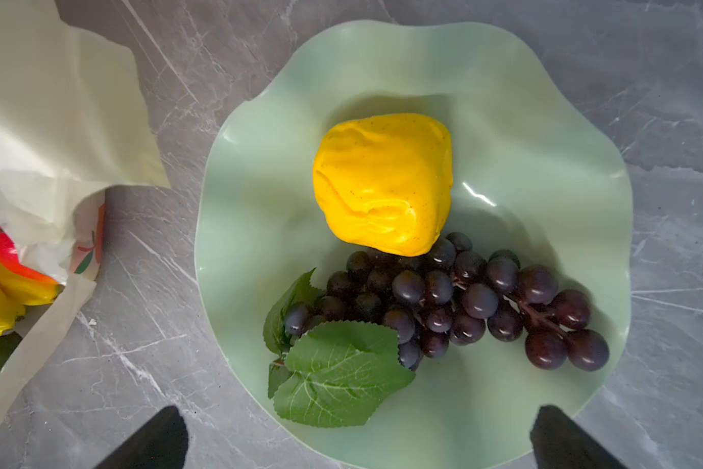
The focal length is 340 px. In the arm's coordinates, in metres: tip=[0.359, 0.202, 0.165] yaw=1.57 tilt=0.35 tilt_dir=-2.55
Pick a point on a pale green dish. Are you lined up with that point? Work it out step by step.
Pale green dish: pixel (540, 193)
Where the gripper would land: (395, 292)
Error right in the picture: about 0.076 m
Error up in the picture: about 0.050 m
Picture right, in the arm's axes = (cos(yaw), sin(yaw)) = (cos(1.57), sin(1.57)) = (0.001, 1.000)
Picture up, in the arm's axes = (-sin(yaw), cos(yaw)) = (-1.000, 0.001)
Move = error right * picture right + error up * picture up = 0.076 * (0.001, 1.000) + 0.050 * (-1.000, 0.001) = (-0.050, 0.076) m
Goal = tip + move = (0.359, 0.202) + (-0.050, 0.076) = (0.309, 0.278) m
Distance to move = sqrt((-0.050)^2 + 0.076^2) = 0.091 m
Lined up (within 0.02 m)? 0.091 >= 0.02, so no
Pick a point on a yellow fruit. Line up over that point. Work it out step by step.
Yellow fruit: pixel (383, 161)
Where the gripper would land: (395, 292)
Error right in the picture: about -0.004 m
Error up in the picture: about 0.066 m
Picture right, in the arm's axes = (cos(yaw), sin(yaw)) = (cos(1.57), sin(1.57)) = (0.001, 1.000)
Picture up, in the arm's axes = (-sin(yaw), cos(yaw)) = (-1.000, 0.001)
Move = error right * picture right + error up * picture up = -0.004 * (0.001, 1.000) + 0.066 * (-1.000, 0.001) = (-0.066, -0.004) m
Goal = tip + move = (0.359, 0.202) + (-0.066, -0.004) = (0.293, 0.198) m
Distance to move = sqrt((-0.066)^2 + (-0.004)^2) = 0.066 m
Lined up before moving (within 0.02 m)? 0.066 >= 0.02, so no
